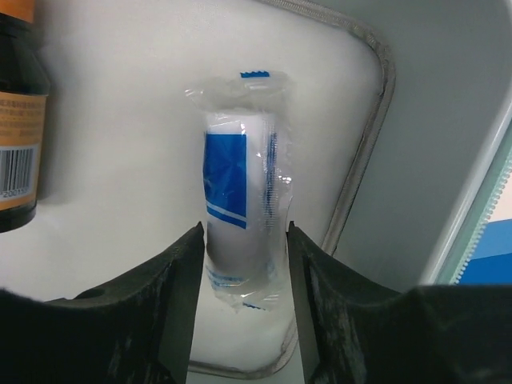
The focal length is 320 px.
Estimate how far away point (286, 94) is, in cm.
15.3
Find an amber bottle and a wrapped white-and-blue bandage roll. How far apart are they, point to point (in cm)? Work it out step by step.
Amber bottle: at (16, 120), depth ≈ 11.9 cm
Wrapped white-and-blue bandage roll: at (240, 160), depth ≈ 12.8 cm
Difference across the image ≈ 8.6 cm
Depth difference = 12.8 - 11.9 = 0.9 cm
Straight-line distance = sqrt(difference across the image^2 + depth difference^2) = sqrt(8.6^2 + 0.9^2) = 8.6 cm
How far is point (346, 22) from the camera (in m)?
0.142
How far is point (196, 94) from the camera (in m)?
0.150
